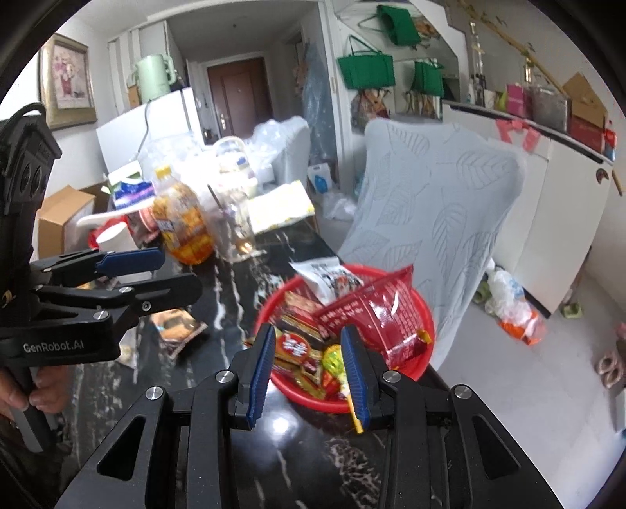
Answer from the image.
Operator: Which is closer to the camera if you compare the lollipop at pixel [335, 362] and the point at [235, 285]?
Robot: The lollipop at pixel [335, 362]
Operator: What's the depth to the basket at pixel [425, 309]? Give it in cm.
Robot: 22.2 centimetres
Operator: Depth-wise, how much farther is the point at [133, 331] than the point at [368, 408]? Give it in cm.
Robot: 25.2 centimetres
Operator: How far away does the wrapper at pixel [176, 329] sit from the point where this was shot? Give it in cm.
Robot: 28.7 centimetres
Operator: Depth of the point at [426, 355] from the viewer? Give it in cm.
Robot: 18.4 centimetres
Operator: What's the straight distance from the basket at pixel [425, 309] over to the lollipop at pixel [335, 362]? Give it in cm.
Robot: 11.1 centimetres
